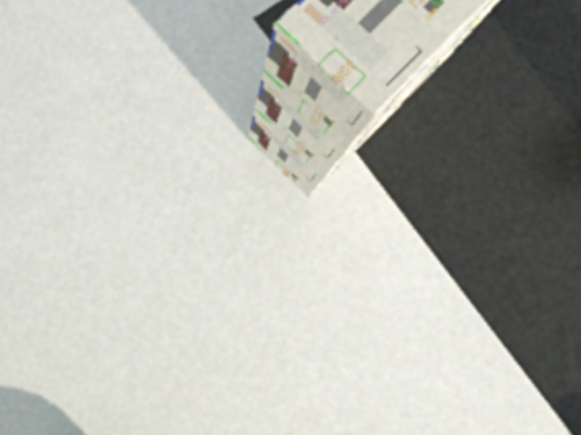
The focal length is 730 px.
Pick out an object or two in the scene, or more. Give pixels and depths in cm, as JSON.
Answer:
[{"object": "box", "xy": [403, 3], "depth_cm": 32.6}]

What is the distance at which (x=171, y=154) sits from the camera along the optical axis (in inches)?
20.34

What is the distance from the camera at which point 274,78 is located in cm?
37.8

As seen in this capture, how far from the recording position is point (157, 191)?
20.14 inches

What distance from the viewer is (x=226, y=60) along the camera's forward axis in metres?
0.532

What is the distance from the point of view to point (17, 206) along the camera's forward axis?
49.8 centimetres
